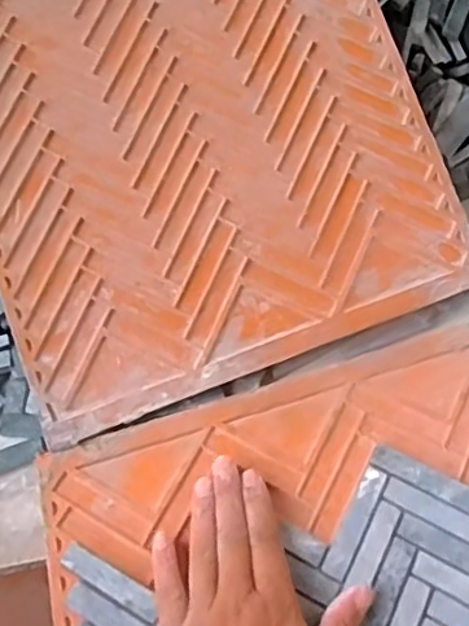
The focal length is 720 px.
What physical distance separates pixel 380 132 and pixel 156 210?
0.513ft

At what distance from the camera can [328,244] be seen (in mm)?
465

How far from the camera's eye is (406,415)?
1.481ft

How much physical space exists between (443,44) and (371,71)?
0.337 ft

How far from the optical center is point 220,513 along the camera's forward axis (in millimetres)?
425

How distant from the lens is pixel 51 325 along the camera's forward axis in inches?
18.30

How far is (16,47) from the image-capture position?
18.08 inches

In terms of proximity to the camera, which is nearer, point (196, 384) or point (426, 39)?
point (196, 384)

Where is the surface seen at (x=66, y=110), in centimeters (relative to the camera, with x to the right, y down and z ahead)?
(-10.9, -13.2, 46.2)

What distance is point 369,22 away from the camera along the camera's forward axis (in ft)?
1.512

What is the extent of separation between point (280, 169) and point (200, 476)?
0.645 feet

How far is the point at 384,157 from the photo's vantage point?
18.27 inches

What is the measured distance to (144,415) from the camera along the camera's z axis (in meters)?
0.469

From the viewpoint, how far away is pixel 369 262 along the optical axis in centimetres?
46.5

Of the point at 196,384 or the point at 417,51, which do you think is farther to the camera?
the point at 417,51

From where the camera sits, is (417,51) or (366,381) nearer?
(366,381)

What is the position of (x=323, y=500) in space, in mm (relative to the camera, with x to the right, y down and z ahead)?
(52, 108, 440)

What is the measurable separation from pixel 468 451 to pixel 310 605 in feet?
0.409

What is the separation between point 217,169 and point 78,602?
0.263m

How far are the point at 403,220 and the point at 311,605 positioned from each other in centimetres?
23.2

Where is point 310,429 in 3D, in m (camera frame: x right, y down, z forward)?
(0.047, 0.070, 0.455)
